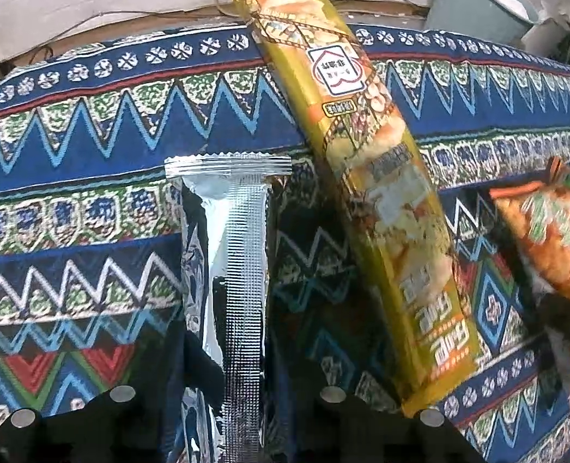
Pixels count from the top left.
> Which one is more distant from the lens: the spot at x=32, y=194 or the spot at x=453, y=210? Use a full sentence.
Between the spot at x=32, y=194 and the spot at x=453, y=210, the greater distance from the camera belongs to the spot at x=453, y=210.
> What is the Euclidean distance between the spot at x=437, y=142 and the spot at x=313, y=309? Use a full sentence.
The real-world distance between the spot at x=437, y=142 and the spot at x=313, y=309 is approximately 5 inches.
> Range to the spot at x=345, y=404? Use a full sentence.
The camera sees the spot at x=345, y=404 at a depth of 3 inches.
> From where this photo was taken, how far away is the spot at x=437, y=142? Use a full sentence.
The spot at x=437, y=142 lies at roughly 7 inches from the camera.
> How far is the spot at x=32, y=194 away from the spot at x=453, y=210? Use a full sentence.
The distance of the spot at x=32, y=194 from the spot at x=453, y=210 is about 8 inches.
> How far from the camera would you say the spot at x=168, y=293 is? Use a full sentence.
Along the camera's viewing axis, the spot at x=168, y=293 is 5 inches out.
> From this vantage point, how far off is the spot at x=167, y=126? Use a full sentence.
The estimated depth of the spot at x=167, y=126 from the camera is 6 inches.
